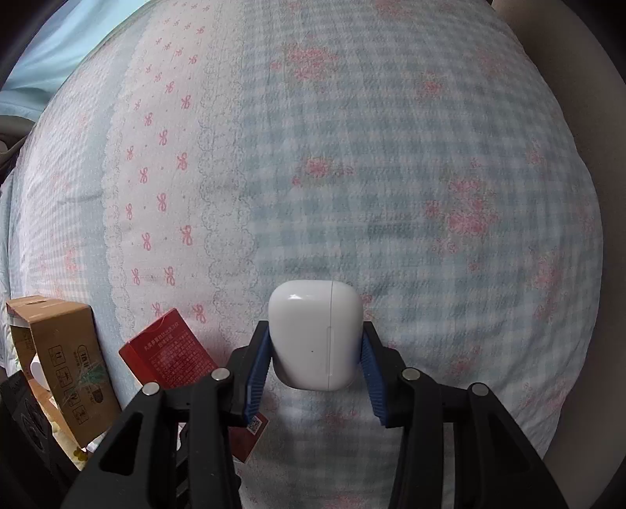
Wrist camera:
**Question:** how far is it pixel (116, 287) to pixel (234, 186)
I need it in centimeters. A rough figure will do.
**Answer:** My estimate is 17 cm.

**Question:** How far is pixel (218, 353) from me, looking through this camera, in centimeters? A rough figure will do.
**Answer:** 17 cm.

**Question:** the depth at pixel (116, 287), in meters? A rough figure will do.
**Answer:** Estimated at 0.19 m.

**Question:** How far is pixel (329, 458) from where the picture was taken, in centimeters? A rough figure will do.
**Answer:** Roughly 16 cm from the viewpoint.

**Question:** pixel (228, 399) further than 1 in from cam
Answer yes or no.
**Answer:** yes

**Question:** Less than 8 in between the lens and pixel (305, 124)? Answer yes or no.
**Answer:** yes

